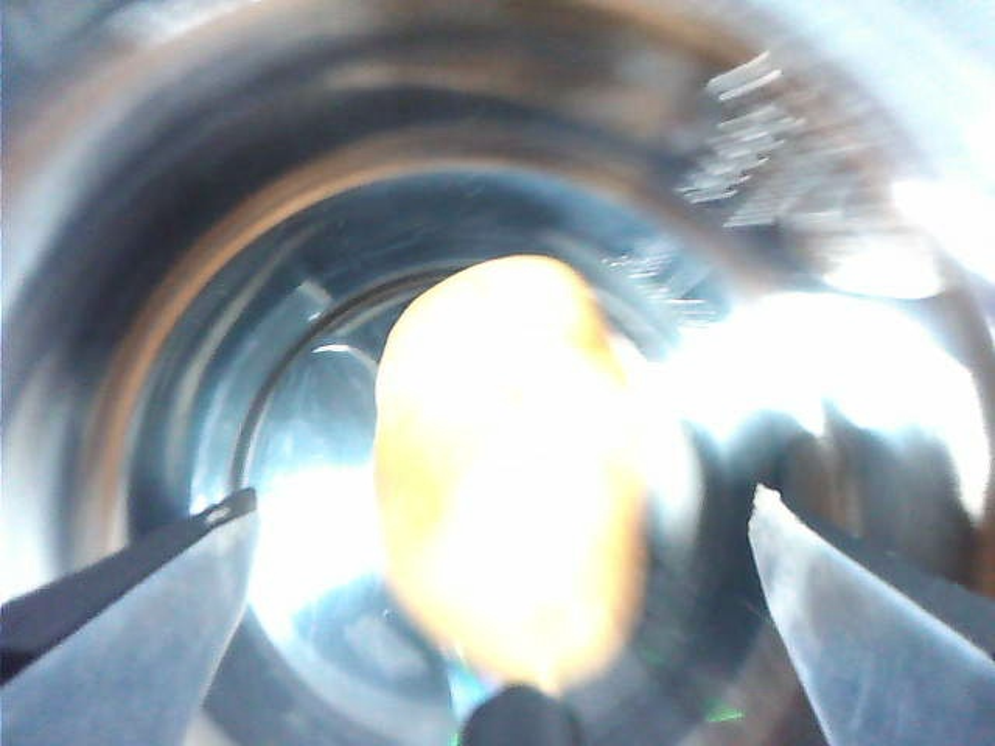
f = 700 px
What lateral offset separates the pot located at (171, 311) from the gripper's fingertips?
Around 8.6 centimetres to the left.
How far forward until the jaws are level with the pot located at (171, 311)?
Looks like 5.7 centimetres.
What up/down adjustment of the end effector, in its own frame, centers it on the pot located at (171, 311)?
The gripper should go 2.2 centimetres up.
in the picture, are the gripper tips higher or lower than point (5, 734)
In the picture, the gripper tips appear higher than point (5, 734).
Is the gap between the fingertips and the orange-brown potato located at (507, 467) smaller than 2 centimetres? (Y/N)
Y.
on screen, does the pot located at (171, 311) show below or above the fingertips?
In the image, the pot located at (171, 311) is above the fingertips.
